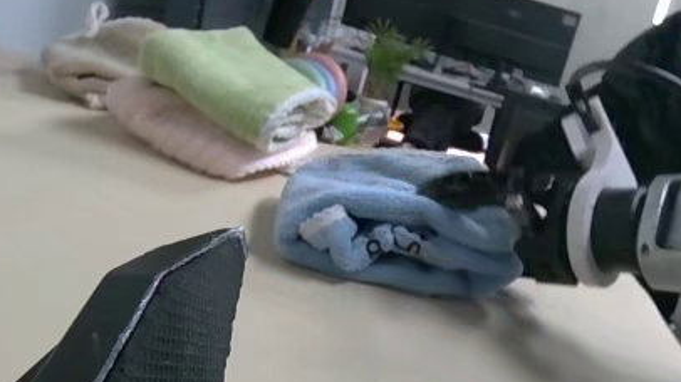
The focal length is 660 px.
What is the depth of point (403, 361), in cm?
30.1
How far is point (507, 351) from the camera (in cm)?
34.3
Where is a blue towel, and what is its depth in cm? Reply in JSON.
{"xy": [353, 216], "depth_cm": 38.1}
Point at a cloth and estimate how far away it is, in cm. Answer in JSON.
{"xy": [91, 57], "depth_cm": 58.7}
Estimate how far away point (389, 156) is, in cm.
46.8
